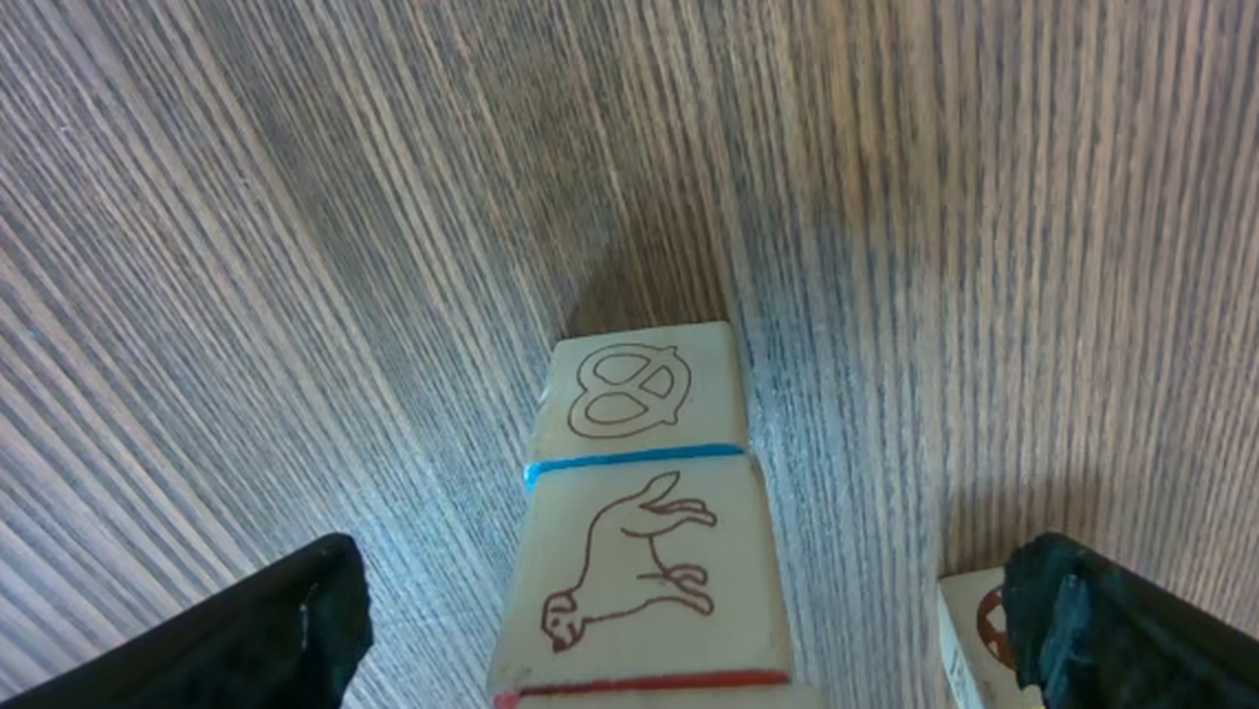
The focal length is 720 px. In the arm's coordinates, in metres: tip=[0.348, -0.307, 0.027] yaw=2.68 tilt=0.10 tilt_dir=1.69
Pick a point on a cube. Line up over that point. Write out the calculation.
Cube: at (641, 397)
Spot straight below the gripper: (685, 405)
Gap right in the picture ≈ -0.007 m
Gap up in the picture ≈ 0.017 m
Picture right, in the arm's axes = (cos(yaw), sin(yaw)) = (cos(2.68), sin(2.68)) = (-0.895, 0.445)
Picture up, in the arm's axes = (-sin(yaw), cos(yaw)) = (-0.445, -0.895)
Move = gap right · picture right + gap up · picture up = -0.007 · (-0.895, 0.445) + 0.017 · (-0.445, -0.895) = (-0.001, -0.018) m
Target = tip + move = (0.348, -0.307) + (-0.001, -0.018) = (0.347, -0.325) m
Distance to move = √((-0.001)² + (-0.018)²) = 0.018 m
Already lined up (within 0.02 m)? 0.018 < 0.02, so yes
